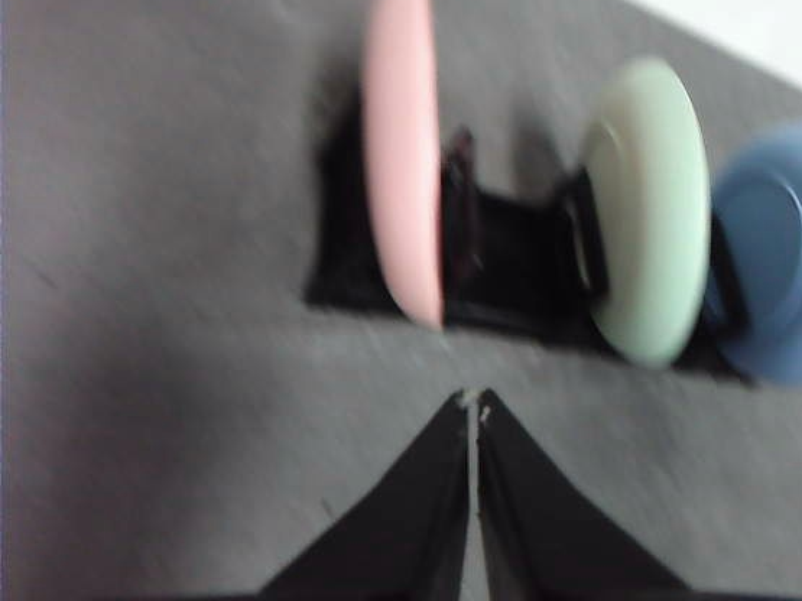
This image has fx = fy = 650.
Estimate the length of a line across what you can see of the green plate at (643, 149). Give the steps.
True size ≈ 18.6 cm
Opposite edges: (642, 60), (655, 366)
Apparent size = sqrt((655 - 642)^2 + (366 - 60)^2) = 306 px
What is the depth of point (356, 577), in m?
0.07
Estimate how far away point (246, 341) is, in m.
0.36
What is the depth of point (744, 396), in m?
0.56
